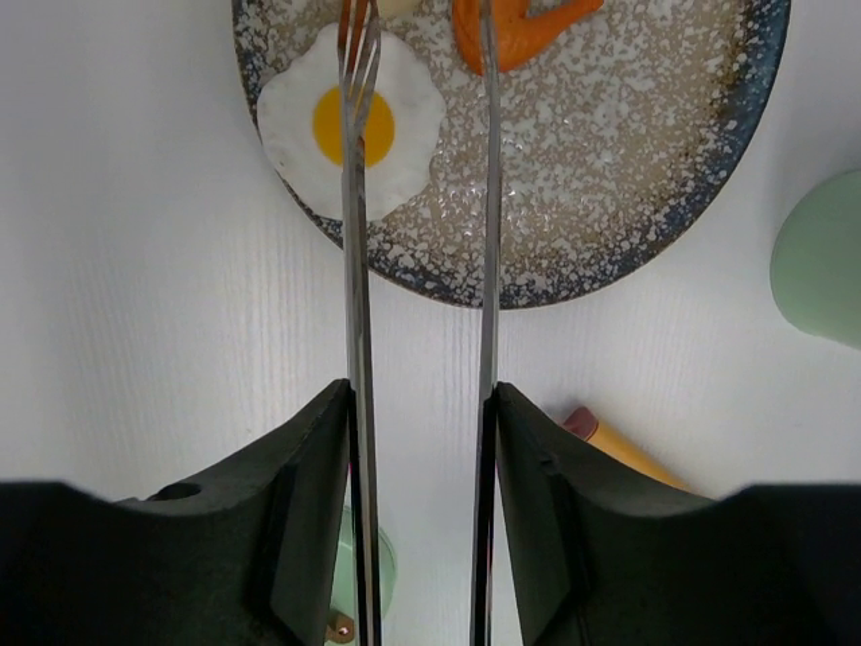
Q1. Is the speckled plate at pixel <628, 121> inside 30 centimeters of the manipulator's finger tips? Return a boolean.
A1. True

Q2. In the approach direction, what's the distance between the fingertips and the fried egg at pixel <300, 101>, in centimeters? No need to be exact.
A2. 16 centimeters

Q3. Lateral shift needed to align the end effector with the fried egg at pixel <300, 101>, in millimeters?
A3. 61 millimeters left

